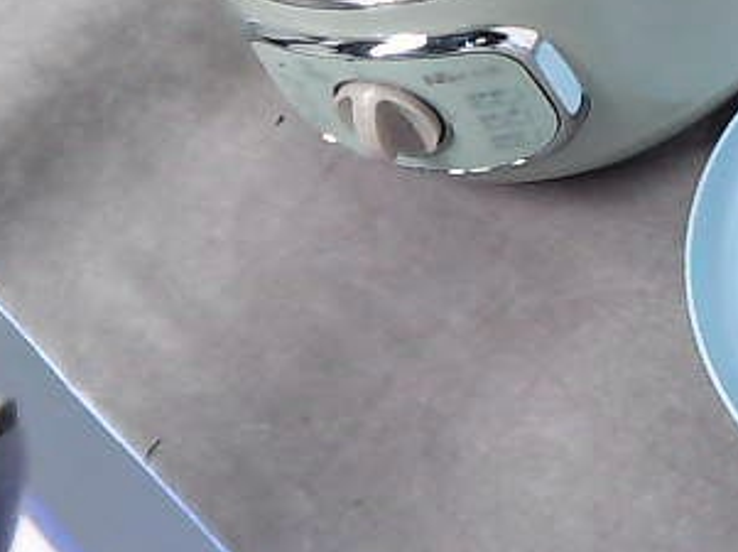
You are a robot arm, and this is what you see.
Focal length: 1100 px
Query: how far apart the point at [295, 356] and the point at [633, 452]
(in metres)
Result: 0.148 metres
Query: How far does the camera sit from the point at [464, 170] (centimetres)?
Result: 38.4 centimetres
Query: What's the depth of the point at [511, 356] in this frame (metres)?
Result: 0.416 metres
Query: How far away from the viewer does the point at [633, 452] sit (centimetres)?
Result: 38.2 centimetres
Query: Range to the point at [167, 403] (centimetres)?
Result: 48.0 centimetres
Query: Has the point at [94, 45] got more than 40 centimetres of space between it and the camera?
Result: yes
